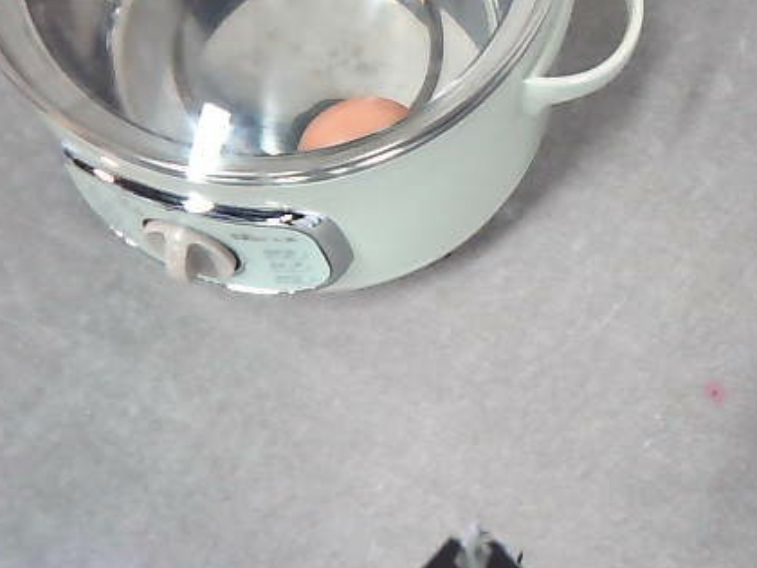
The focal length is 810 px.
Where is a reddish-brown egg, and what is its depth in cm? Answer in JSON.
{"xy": [354, 121], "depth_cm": 35.3}
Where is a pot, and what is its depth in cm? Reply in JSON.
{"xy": [413, 175], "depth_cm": 32.0}
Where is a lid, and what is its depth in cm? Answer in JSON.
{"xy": [125, 62], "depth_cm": 39.5}
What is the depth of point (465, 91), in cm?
30.7
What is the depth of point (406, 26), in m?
0.43
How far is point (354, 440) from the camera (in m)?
0.41
